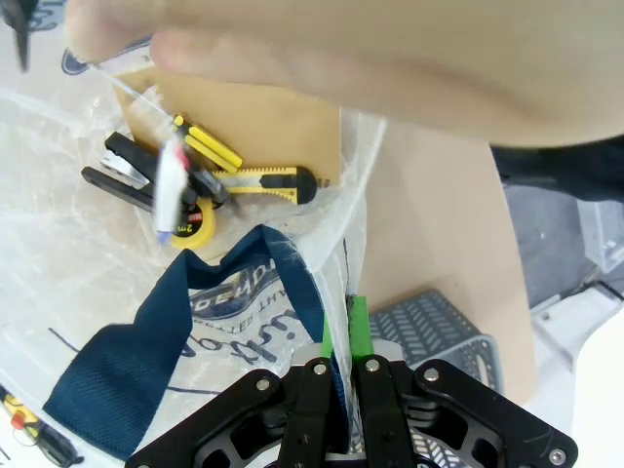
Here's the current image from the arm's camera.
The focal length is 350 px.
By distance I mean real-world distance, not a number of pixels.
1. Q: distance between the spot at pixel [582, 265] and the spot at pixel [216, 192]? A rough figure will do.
Approximately 74 inches.
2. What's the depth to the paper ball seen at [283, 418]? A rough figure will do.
Not in frame.
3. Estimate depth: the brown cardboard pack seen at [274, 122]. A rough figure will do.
Approximately 12 inches.
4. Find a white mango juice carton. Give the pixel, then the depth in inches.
Not in view.
